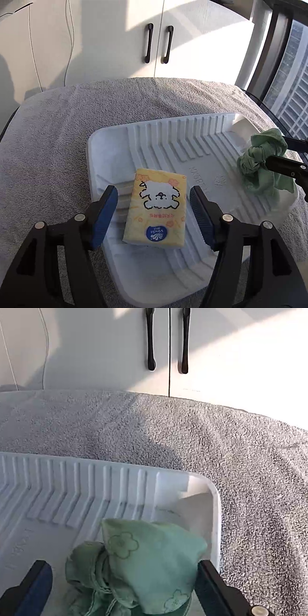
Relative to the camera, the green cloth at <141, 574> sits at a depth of 9.1 cm.
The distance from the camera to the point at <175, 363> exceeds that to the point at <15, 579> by 27.7 cm.
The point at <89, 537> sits 18.0 cm from the camera.
